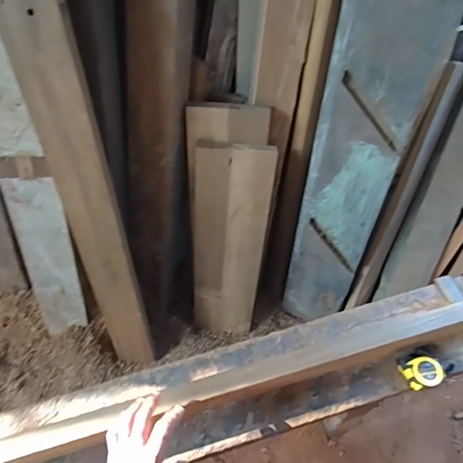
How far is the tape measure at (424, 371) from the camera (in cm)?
76.5
